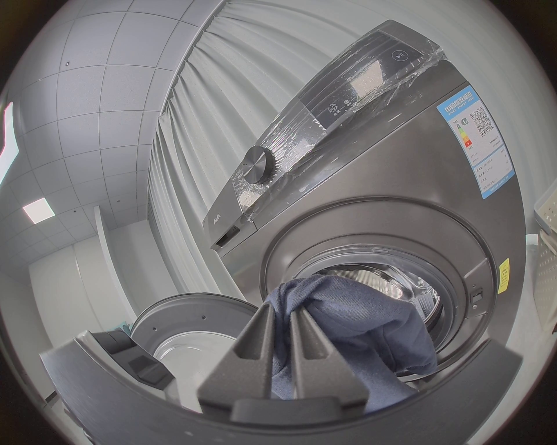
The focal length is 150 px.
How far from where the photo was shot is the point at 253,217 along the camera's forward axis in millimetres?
271

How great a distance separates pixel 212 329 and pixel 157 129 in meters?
2.410

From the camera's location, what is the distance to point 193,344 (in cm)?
25.2

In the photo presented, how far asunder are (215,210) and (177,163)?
1462 millimetres

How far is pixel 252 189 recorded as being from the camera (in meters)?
0.248

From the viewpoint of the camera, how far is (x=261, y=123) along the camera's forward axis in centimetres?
79.5

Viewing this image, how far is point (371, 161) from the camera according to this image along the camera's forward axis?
0.144 meters

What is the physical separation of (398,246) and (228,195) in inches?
12.06

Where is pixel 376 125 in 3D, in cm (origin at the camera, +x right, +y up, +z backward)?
(10.4, 10.4, -12.7)

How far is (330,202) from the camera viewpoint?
188 mm

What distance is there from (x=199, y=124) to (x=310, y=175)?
1427mm

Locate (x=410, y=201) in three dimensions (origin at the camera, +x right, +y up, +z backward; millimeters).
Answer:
(146, 22, -134)

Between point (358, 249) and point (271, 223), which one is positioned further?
point (271, 223)

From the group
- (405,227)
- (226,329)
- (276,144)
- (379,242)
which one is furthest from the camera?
(226,329)

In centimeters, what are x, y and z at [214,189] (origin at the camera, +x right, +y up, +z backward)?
(-54.5, 27.6, -119.4)

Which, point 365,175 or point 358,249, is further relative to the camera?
point 358,249

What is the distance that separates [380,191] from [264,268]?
10.18 inches

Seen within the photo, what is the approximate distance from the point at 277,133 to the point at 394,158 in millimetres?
156

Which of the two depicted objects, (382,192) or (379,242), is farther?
(379,242)

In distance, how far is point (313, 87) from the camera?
15.2cm

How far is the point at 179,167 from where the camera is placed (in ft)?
4.380

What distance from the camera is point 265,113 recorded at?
76.9cm

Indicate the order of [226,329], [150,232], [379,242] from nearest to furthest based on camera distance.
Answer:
1. [379,242]
2. [226,329]
3. [150,232]
